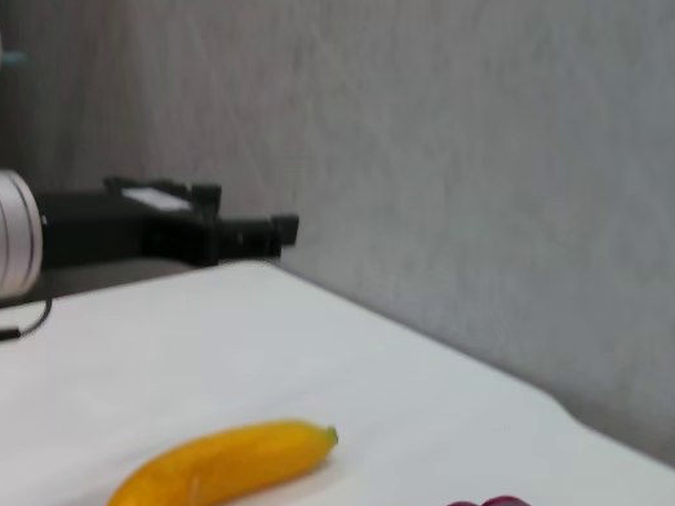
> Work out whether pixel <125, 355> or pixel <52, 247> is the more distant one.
pixel <125, 355>
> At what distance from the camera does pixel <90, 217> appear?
36.1cm
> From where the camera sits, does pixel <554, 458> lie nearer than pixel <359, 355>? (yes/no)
yes
